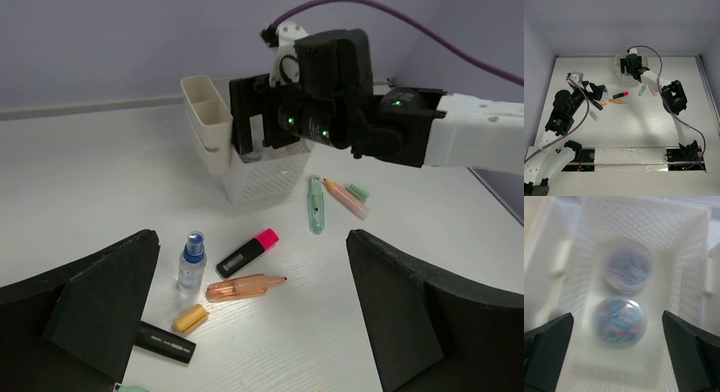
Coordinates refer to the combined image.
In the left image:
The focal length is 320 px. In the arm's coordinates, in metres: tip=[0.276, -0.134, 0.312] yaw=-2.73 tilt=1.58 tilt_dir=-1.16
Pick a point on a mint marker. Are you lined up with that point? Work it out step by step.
Mint marker: at (315, 204)
Spot straight below the gripper: (201, 371)
Offset right in the image ≈ 0.163 m
Offset up in the image ≈ 0.268 m
Image right, in the arm's axes = (cos(yaw), sin(yaw)) = (cos(-2.73), sin(-2.73)) = (-0.916, -0.400)
Image up, in the arm's axes = (-sin(yaw), cos(yaw)) = (0.400, -0.916)
Move = offset right * image right + offset up * image up = 0.163 * (-0.916, -0.400) + 0.268 * (0.400, -0.916) = (-0.042, -0.311) m
Target = tip + move = (0.276, -0.134) + (-0.042, -0.311) = (0.234, -0.445) m
Distance to move = sqrt((-0.042)^2 + (-0.311)^2) = 0.314 m
Lined up (within 0.02 m)? 0.314 >= 0.02, so no
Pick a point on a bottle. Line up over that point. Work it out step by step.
Bottle: at (191, 260)
Spot straight below the gripper: (201, 371)
Offset right in the image ≈ -0.030 m
Offset up in the image ≈ 0.092 m
Image right, in the arm's axes = (cos(yaw), sin(yaw)) = (cos(-2.73), sin(-2.73)) = (-0.916, -0.400)
Image up, in the arm's axes = (-sin(yaw), cos(yaw)) = (0.400, -0.916)
Move = offset right * image right + offset up * image up = -0.030 * (-0.916, -0.400) + 0.092 * (0.400, -0.916) = (0.064, -0.072) m
Target = tip + move = (0.276, -0.134) + (0.064, -0.072) = (0.340, -0.206) m
Distance to move = sqrt(0.064^2 + (-0.072)^2) = 0.096 m
Lined up to begin with (within 0.02 m)? 0.096 >= 0.02, so no
